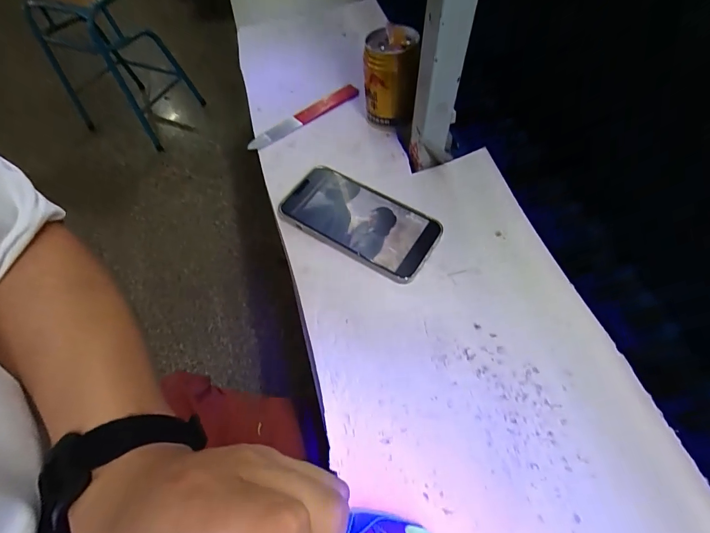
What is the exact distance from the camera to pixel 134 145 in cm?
146.2

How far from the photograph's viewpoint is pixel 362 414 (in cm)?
29.5

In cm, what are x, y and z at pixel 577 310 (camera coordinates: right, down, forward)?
(20.1, 4.0, 33.0)

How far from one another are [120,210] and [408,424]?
175.8 centimetres

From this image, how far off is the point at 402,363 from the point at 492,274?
5.01 inches

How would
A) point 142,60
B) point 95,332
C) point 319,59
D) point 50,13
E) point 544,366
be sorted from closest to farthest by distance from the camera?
point 95,332, point 544,366, point 319,59, point 50,13, point 142,60

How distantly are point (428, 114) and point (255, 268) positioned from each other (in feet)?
3.072

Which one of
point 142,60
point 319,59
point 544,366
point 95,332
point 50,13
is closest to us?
point 95,332

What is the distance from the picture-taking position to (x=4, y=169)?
25.7cm

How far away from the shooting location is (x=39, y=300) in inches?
9.61

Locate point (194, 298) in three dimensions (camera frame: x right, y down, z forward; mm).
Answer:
(-499, 99, 1135)

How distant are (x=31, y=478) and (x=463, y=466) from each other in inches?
10.73

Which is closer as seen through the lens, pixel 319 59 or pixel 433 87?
pixel 433 87

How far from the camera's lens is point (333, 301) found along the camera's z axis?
13.47 inches

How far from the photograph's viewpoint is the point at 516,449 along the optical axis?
0.277m

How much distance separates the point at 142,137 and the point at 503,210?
150.3 centimetres

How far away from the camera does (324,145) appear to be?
0.438 meters

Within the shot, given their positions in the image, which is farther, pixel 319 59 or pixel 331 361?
pixel 319 59

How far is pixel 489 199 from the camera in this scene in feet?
1.269

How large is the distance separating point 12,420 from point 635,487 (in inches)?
15.95

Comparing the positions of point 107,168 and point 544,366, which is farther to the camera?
point 107,168

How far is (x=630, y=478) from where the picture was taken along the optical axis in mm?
265

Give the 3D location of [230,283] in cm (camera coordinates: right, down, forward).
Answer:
(-40.0, 5.3, 117.3)
